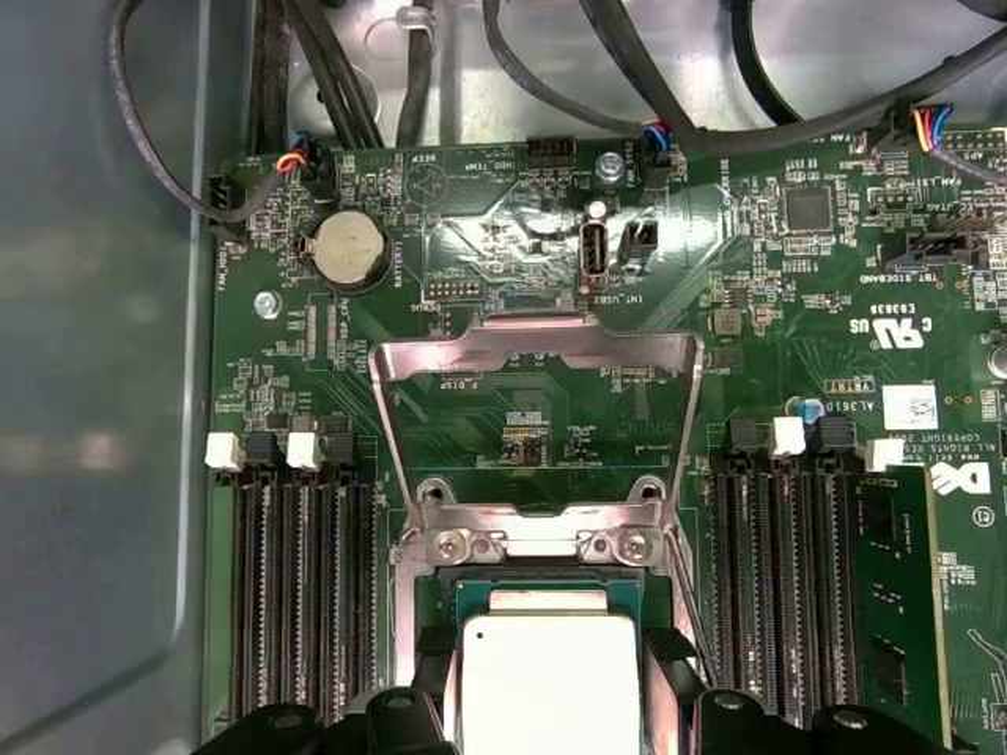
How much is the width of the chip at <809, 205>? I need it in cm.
1.1cm
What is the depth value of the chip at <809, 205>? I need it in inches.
6.5in
